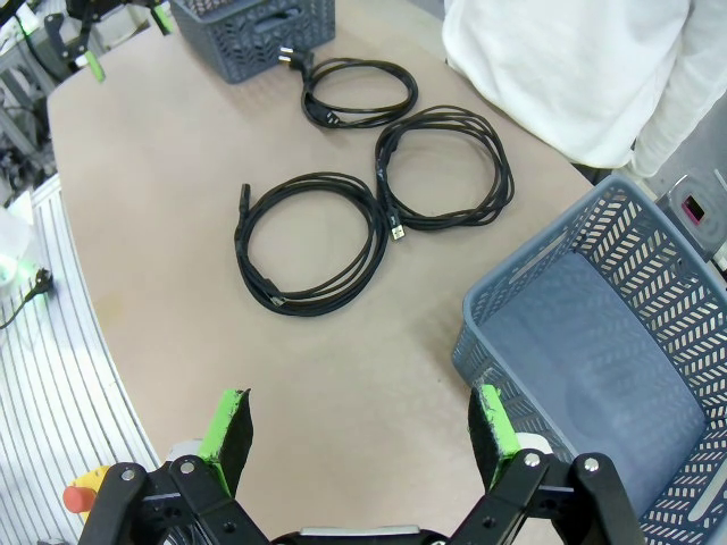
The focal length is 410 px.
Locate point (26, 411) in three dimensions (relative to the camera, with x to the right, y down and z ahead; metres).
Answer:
(-0.575, 0.220, 0.505)

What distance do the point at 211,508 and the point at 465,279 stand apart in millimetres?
376

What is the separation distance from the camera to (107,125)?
550 millimetres

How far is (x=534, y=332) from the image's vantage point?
393 millimetres

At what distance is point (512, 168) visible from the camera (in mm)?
480

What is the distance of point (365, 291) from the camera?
16.57 inches

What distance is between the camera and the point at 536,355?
383 millimetres

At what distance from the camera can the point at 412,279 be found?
42.4 centimetres

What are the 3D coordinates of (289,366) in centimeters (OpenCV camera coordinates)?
(-7.3, 8.2, 39.2)

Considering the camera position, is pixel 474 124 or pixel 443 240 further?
pixel 474 124

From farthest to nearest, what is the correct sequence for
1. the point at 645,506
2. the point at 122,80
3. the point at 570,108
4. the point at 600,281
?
the point at 122,80, the point at 570,108, the point at 600,281, the point at 645,506

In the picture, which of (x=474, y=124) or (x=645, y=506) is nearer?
(x=645, y=506)

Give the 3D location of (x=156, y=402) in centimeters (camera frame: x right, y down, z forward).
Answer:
(-21.6, 12.5, 37.9)

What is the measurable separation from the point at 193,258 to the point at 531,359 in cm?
38.1

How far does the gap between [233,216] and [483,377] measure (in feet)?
1.077

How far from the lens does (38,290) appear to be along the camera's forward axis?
56.8 cm

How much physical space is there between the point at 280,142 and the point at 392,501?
0.439m

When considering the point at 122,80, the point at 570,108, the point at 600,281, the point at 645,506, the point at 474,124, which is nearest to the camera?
the point at 645,506

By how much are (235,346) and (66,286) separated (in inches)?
17.53

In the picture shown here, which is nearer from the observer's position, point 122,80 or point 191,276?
point 191,276

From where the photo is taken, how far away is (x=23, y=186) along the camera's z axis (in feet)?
5.525

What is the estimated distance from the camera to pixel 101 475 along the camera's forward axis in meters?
0.424

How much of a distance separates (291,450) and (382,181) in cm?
30.1
